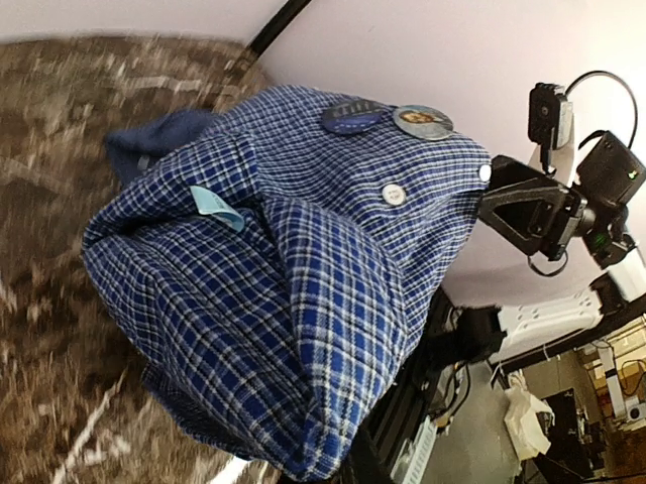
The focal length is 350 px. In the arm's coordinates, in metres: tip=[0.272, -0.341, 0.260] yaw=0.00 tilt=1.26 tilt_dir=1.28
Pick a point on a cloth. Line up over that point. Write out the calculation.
Cloth: pixel (308, 343)
Spot straight below the gripper: (132, 448)
Gap right in the picture ≈ -0.012 m, ignoring height (the point only appears right of the landing spot because of the viewpoint)
Gap up in the picture ≈ 0.022 m
Picture right, in the arm's axes = (cos(yaw), sin(yaw)) = (cos(0.00), sin(0.00)) = (1.000, 0.000)
Picture up, in the arm's axes = (-sin(yaw), cos(yaw)) = (0.000, 1.000)
Move = gap right * picture right + gap up * picture up = -0.012 * (1.000, 0.000) + 0.022 * (0.000, 1.000) = (-0.012, 0.022) m
Target = tip + move = (0.272, -0.341) + (-0.012, 0.022) = (0.260, -0.319) m
Length of the move = sqrt((-0.012)^2 + 0.022^2) = 0.025 m
Lined up already (within 0.02 m)? 0.025 >= 0.02, so no
